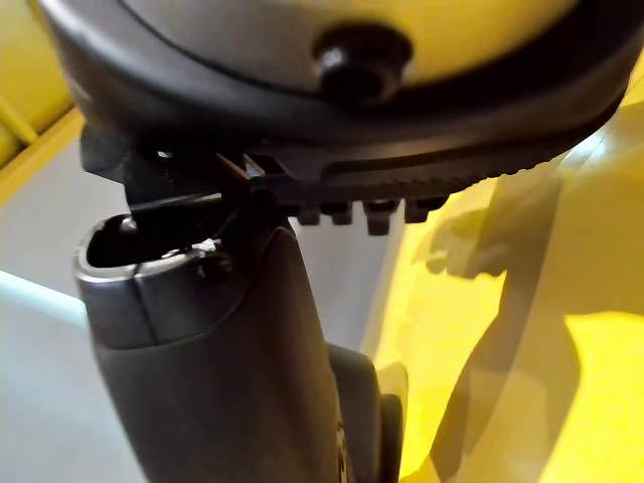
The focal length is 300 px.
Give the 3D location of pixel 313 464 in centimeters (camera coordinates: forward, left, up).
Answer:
(7.0, 0.3, -5.0)

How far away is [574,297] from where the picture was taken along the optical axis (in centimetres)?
10.2

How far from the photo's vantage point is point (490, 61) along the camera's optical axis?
0.170 ft

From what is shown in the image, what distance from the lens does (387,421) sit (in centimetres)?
13.0

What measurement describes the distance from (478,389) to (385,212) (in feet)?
0.260

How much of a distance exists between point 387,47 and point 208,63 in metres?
0.032

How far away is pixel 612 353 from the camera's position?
7.8 cm

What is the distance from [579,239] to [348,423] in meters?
0.107

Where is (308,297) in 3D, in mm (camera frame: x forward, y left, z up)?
(65, 4, -11)

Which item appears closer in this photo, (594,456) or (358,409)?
(594,456)

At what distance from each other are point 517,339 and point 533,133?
8.7cm

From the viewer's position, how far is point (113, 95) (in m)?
0.055

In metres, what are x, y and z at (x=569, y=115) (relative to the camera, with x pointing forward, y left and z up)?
(0.052, -0.041, 0.023)

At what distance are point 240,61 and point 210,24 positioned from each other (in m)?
0.010

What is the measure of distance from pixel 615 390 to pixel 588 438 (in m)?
0.015

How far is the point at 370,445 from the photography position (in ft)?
0.370

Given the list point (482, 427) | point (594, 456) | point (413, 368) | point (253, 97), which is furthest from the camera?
point (413, 368)

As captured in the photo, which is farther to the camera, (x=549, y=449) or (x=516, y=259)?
(x=516, y=259)

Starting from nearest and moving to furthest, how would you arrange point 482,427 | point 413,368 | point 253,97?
1. point 253,97
2. point 482,427
3. point 413,368

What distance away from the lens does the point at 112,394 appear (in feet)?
0.167

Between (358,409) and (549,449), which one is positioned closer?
(549,449)

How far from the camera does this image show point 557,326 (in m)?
0.098

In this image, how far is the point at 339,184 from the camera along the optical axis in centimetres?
6.8
